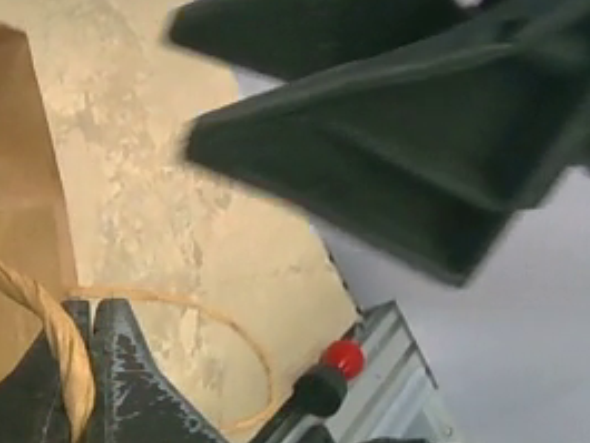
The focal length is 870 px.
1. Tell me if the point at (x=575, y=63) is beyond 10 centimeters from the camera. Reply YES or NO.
YES
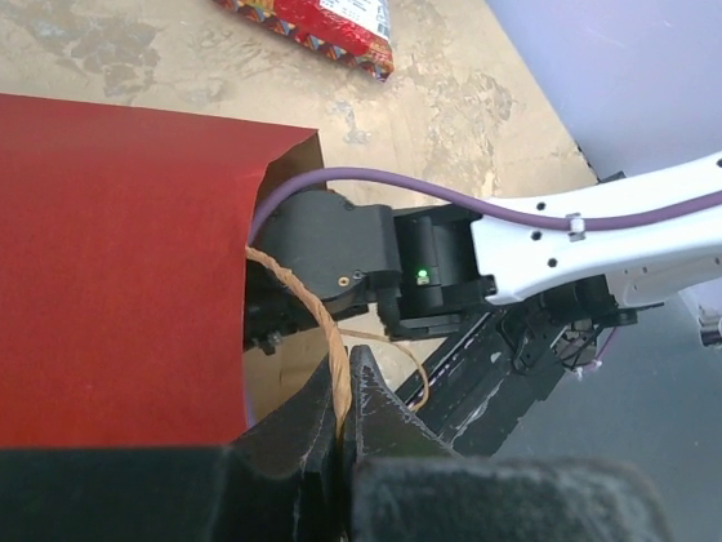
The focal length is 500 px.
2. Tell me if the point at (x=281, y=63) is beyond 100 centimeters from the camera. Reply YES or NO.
NO
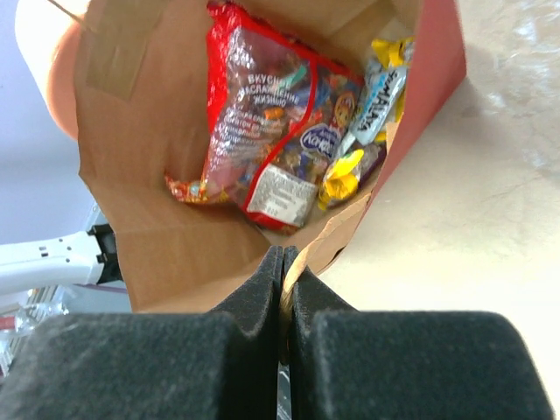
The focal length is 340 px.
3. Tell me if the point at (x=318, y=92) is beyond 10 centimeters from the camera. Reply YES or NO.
YES
